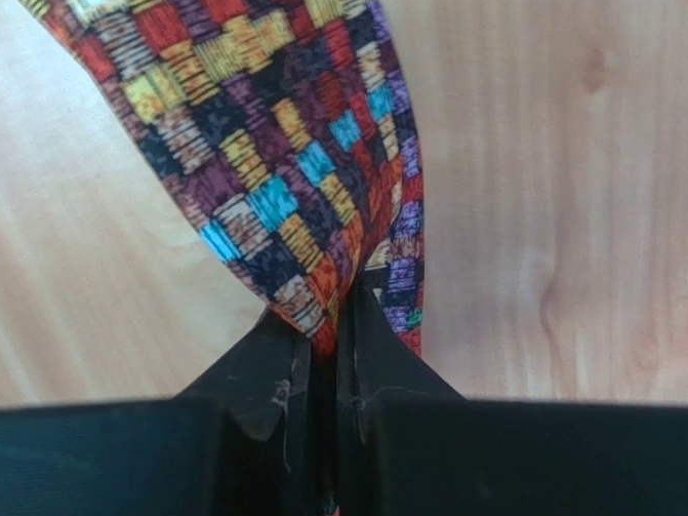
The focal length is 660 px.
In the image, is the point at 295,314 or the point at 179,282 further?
the point at 179,282

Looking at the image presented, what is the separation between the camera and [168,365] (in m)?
0.163

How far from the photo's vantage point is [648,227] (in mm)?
160

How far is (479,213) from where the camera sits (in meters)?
0.153

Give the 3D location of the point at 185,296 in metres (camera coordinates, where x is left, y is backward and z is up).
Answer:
(0.037, -0.155, -0.009)

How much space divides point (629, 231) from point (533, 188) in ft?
0.093

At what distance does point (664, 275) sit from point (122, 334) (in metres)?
0.135

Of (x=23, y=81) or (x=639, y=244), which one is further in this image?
(x=639, y=244)

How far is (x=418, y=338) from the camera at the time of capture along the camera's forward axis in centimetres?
16.7

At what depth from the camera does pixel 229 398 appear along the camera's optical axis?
0.081 meters

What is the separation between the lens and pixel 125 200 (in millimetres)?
141

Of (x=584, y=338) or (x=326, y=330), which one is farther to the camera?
(x=584, y=338)

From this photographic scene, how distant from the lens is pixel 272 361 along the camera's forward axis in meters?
0.094

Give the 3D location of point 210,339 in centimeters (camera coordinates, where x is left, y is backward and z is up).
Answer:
(3.2, -16.1, -1.9)

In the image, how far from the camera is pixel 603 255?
0.163 m

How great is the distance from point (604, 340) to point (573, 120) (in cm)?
6.3

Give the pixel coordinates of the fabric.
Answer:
(224, 50)

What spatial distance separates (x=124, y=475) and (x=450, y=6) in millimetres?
118
